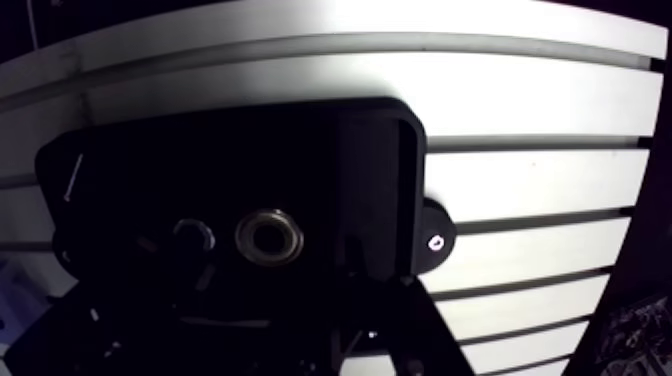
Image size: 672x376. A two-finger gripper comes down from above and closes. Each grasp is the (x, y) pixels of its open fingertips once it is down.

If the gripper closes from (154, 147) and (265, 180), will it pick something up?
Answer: No

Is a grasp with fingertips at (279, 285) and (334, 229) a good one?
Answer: No

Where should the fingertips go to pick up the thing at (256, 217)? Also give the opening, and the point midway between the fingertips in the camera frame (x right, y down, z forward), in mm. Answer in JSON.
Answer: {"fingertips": [[217, 225], [327, 248]], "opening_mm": 58, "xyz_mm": [-30, 20, 193]}

